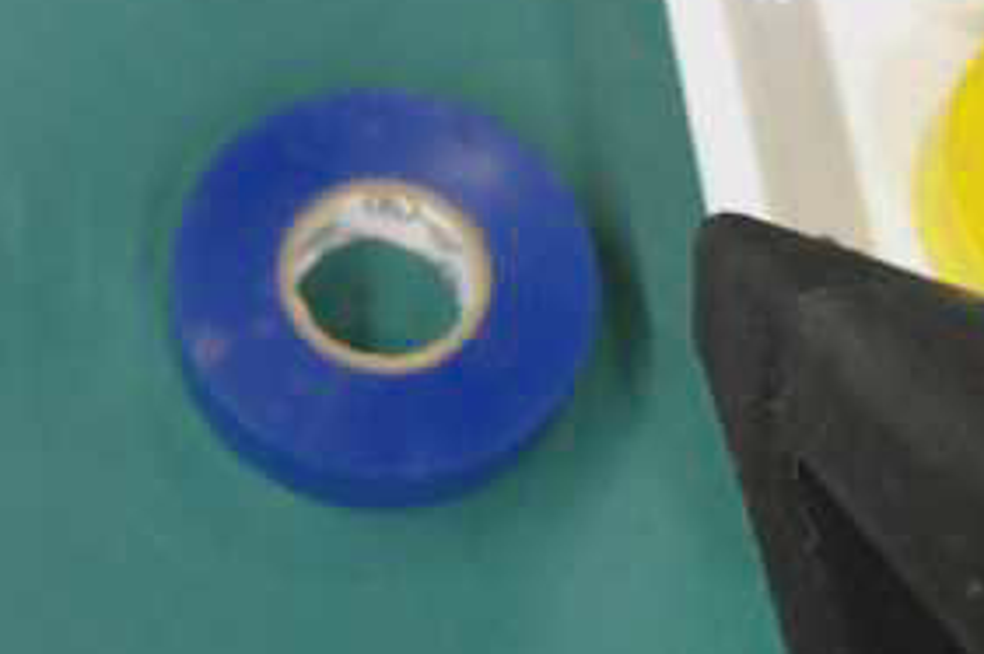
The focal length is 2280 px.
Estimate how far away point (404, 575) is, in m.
0.385
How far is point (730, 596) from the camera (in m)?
0.388
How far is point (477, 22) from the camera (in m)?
0.436
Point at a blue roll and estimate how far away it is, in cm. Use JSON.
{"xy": [432, 180], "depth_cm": 40.1}
